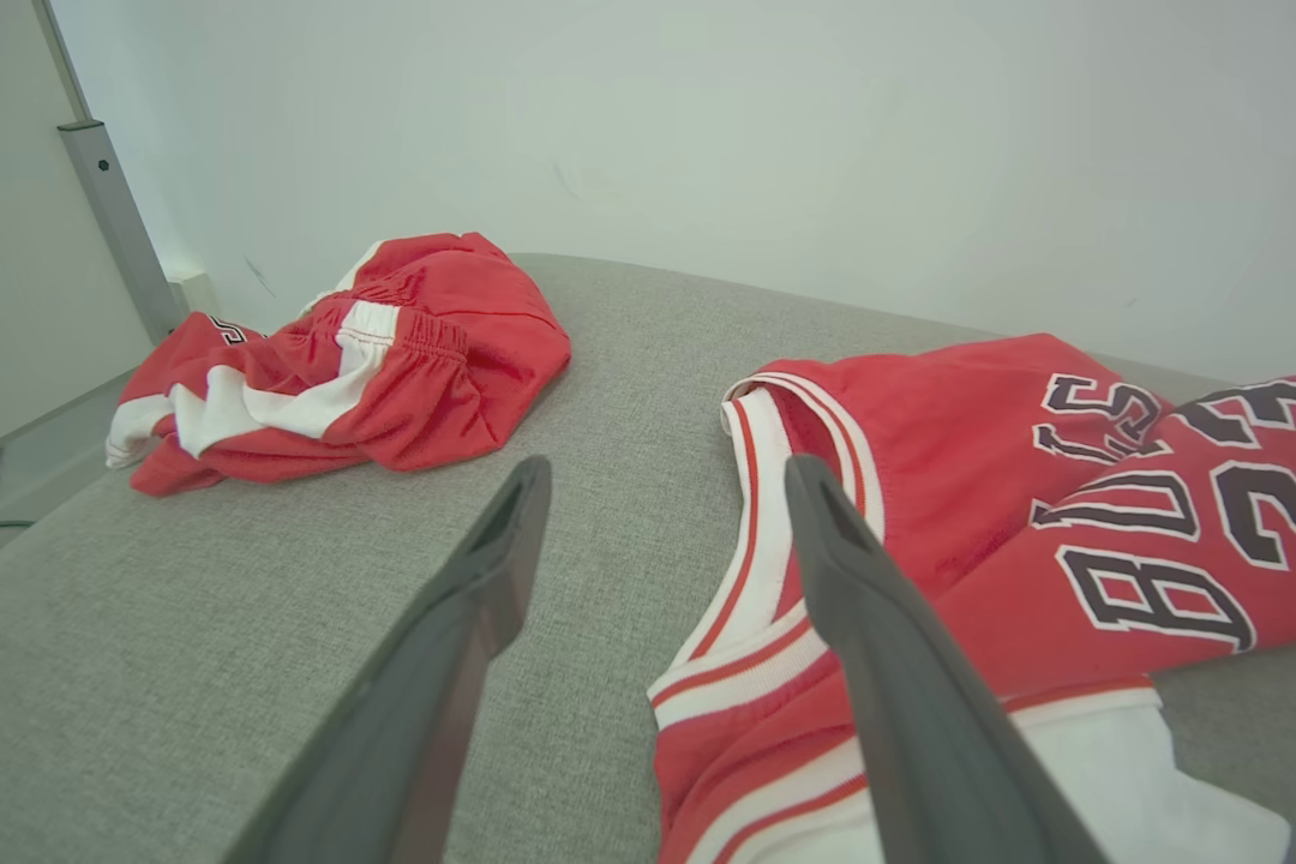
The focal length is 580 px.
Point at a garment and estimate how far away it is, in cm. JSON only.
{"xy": [401, 376], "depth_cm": 23.1}
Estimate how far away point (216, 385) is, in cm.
23.6
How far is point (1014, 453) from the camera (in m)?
0.225
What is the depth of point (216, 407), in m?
0.231
